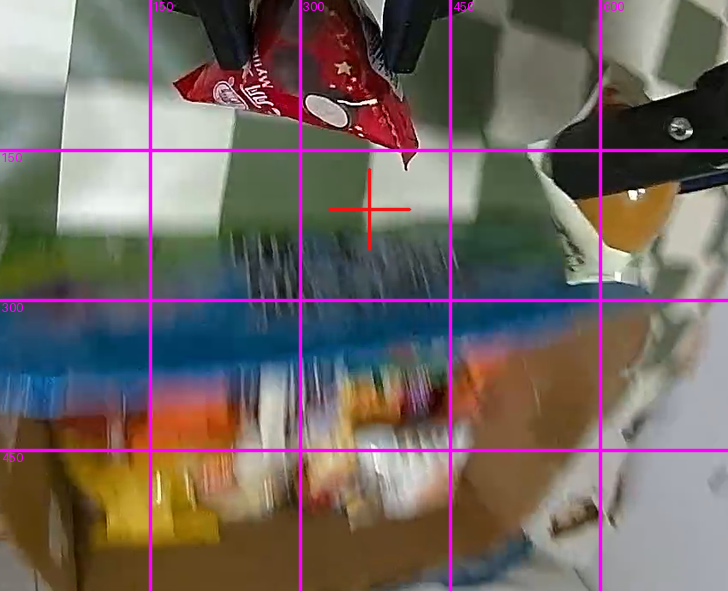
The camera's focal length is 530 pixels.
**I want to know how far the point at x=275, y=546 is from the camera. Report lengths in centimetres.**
About 37.1 centimetres

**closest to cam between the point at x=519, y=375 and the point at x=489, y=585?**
The point at x=519, y=375

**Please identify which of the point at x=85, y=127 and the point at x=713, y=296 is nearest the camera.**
The point at x=85, y=127

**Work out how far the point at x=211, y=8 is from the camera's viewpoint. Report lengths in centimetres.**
About 8.4 centimetres

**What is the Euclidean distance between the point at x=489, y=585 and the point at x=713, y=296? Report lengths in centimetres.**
About 134.4 centimetres

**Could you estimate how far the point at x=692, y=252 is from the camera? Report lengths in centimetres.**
About 44.8 centimetres

